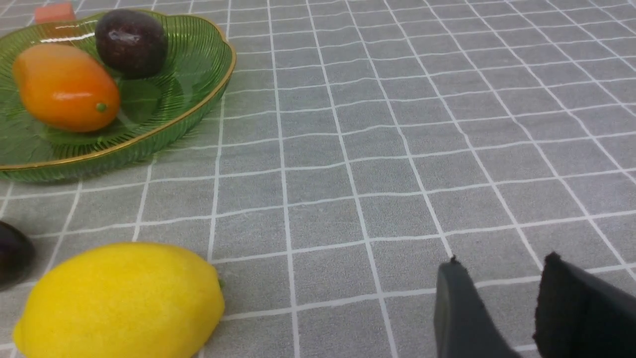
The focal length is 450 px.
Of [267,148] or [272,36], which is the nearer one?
[267,148]

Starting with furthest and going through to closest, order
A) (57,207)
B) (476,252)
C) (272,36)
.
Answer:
(272,36), (57,207), (476,252)

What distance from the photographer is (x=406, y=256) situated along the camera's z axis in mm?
267

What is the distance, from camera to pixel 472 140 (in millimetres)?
345

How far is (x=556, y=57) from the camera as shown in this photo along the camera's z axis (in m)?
0.43

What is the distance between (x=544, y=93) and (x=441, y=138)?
11.5cm

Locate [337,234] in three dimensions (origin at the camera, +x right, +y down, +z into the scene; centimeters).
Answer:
(0.6, 3.0, 28.2)

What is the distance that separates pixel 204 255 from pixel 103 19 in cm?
26.2

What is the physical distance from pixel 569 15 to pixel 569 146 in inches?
9.75

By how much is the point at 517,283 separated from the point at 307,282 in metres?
0.12

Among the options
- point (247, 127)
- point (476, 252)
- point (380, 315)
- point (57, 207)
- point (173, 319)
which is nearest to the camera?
point (173, 319)

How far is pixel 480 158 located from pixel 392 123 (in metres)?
0.08

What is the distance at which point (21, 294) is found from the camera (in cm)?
25.9

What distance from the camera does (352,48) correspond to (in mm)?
466

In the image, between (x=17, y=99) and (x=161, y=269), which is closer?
(x=161, y=269)

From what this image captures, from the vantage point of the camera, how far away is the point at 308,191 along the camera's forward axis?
0.31 meters

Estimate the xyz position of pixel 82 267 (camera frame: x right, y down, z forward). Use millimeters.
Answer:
(-106, 35, 196)

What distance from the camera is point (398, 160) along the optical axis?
13.05 inches

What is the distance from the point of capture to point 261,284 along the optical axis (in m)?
0.26

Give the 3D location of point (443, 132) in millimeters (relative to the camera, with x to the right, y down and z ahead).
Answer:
(92, -43, 355)

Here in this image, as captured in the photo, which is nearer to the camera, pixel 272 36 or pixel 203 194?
pixel 203 194

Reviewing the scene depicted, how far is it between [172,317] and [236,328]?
5.3 cm

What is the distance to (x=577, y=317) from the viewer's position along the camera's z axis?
0.330ft
